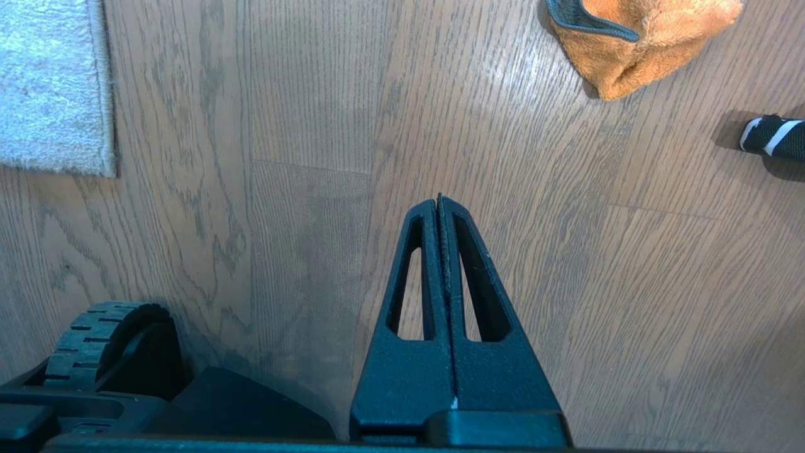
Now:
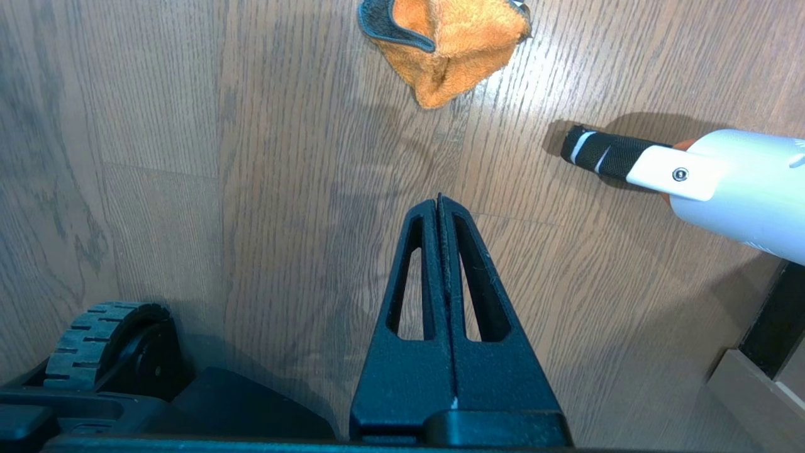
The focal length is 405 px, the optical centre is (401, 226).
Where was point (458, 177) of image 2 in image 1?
[620, 171]
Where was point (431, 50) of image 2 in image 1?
[636, 39]
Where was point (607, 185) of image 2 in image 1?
[774, 177]
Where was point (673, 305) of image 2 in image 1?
out of view
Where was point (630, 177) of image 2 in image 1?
out of view
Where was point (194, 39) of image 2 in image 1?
[363, 31]
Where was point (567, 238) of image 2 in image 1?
[724, 232]
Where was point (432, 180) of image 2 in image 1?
[593, 174]
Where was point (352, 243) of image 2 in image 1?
[503, 239]
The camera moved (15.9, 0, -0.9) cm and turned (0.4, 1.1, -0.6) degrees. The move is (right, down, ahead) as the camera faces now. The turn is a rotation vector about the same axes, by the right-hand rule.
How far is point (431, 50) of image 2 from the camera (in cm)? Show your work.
Same point in image 1: (636, 39)
Lens distortion: small
Without the rotation = (636, 39) rotated by (-0.4, -1.1, 0.6) degrees = (627, 47)
Parallax in x = 627 − 431 = 196 px
Pixels from centre = 627 − 401 = 226 px
Depth = (focal length × move right − pixels from centre × move ahead) / parallax = (405 × 15.9 − 226 × (-0.9)) / 196 = (6439.5 − (-203.4)) / 196 = 6642.9 / 196 = 33.9 cm
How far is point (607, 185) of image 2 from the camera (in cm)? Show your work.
Same point in image 1: (774, 177)
Lens distortion: too large to triangulate
Depth ≈ 42.6 cm
